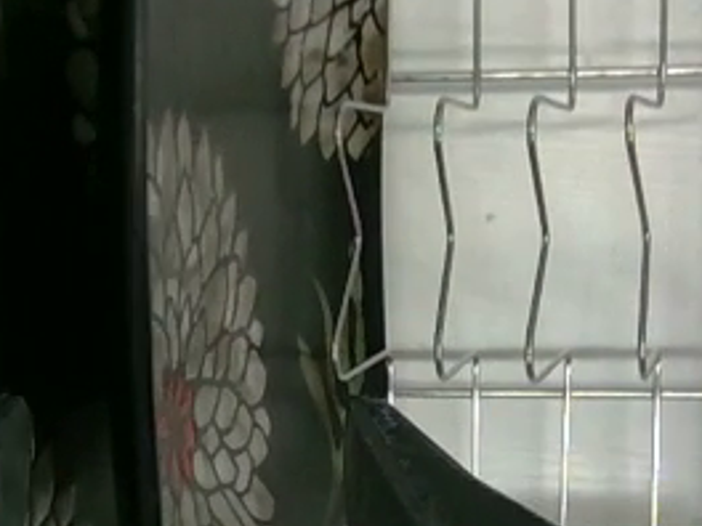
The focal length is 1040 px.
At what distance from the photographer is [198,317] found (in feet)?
0.815

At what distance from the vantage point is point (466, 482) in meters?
0.109

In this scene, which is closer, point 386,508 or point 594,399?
point 386,508

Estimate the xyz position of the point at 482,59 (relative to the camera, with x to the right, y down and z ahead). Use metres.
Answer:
(0.045, -0.072, 0.379)

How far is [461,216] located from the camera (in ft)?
1.255

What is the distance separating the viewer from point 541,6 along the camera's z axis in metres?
0.377

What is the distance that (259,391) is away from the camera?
11.36 inches

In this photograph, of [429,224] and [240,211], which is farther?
[429,224]

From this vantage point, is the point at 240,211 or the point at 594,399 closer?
the point at 240,211

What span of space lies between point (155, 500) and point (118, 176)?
56 millimetres

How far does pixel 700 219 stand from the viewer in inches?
15.05

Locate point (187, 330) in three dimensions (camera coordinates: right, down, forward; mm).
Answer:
(-38, 16, 238)

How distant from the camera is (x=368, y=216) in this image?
1.171ft

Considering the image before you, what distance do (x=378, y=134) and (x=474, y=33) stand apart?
0.169 feet

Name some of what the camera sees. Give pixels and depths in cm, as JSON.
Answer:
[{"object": "dish rack", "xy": [615, 184], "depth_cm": 38.2}]

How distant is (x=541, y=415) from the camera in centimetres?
38.7

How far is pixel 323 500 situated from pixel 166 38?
17.4 cm

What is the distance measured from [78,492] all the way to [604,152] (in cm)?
24.1
